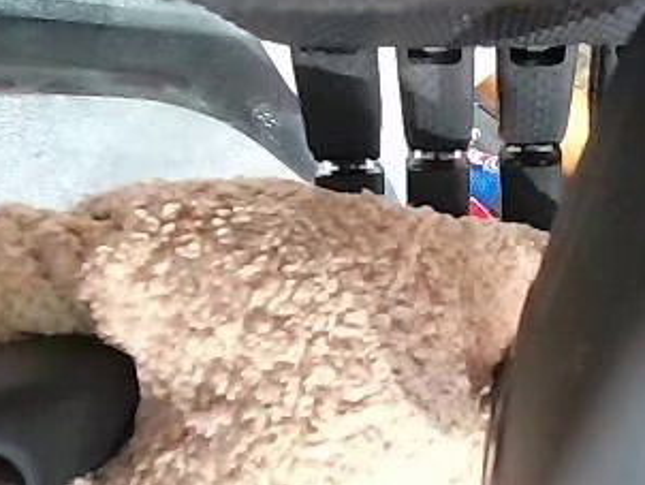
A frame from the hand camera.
**Give me the depth of the spot at pixel (x=599, y=436). I need it in millimeters.**
~73 mm

**Checking: how far is the spot at pixel (x=413, y=24) from my camera right now, in millimeters?**
~82 mm

**Find how much deeper the spot at pixel (x=353, y=122) is than the spot at pixel (x=620, y=238) in this image. I need it in millimeters.**
~71 mm

**Tell me the distance between the spot at pixel (x=428, y=336) and the spot at pixel (x=599, y=436). I need it in millimeters.**
~37 mm

**Who's closer to the camera, the spot at pixel (x=428, y=336) or the spot at pixel (x=368, y=90)?**
the spot at pixel (x=428, y=336)

**What's the depth to the spot at pixel (x=39, y=355), in millimeters?**
~111 mm

